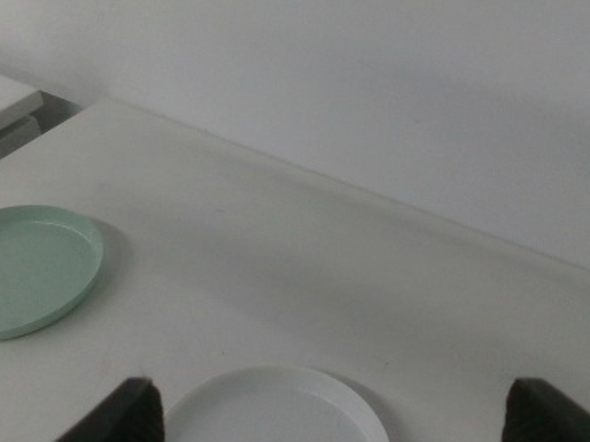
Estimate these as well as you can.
(1) Tell me how far into the scene the spot at (582, 205) sits, measured from the camera. Answer in meters.
Solution: 0.666
(2) Can you tell how far the spot at (177, 137) is from the camera, in meters?
Solution: 0.905
(3) Compute the depth of the spot at (282, 360) in camera coordinates. Answer in meters.
Solution: 0.622
(4) depth from camera for the spot at (72, 88)
Answer in meters.
Solution: 1.019
(5) What depth does the camera see the spot at (0, 191) at, in meters?
Solution: 0.829
(6) Which of the two, the spot at (358, 342) or the spot at (42, 53), is further from the camera?
Solution: spot at (42, 53)
